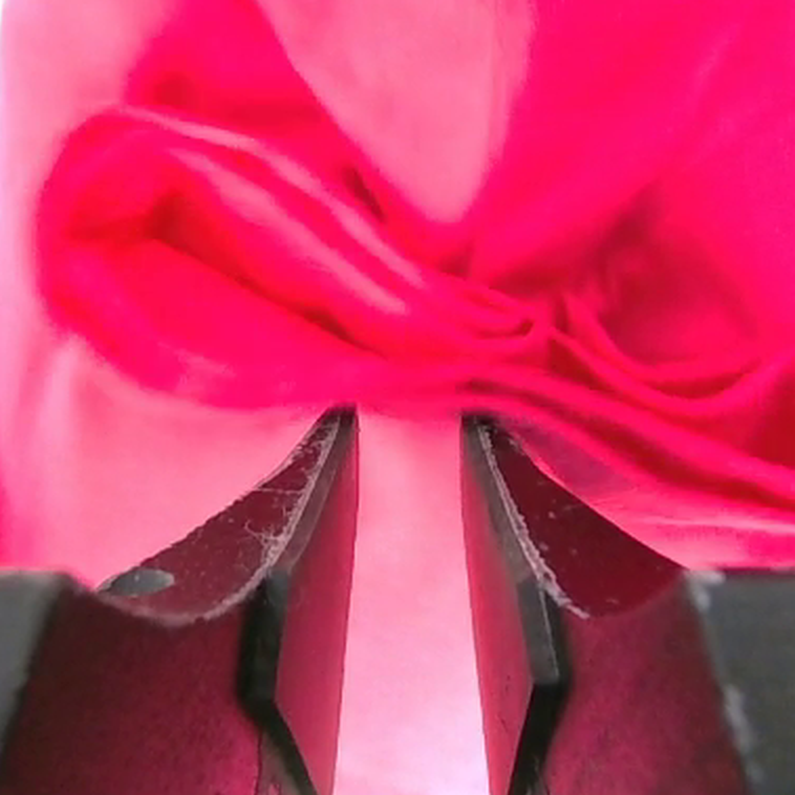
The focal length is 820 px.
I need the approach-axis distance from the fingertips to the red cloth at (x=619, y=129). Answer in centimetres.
2.6cm.
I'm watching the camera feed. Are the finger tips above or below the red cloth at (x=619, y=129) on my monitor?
Below.
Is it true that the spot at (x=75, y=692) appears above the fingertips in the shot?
No.
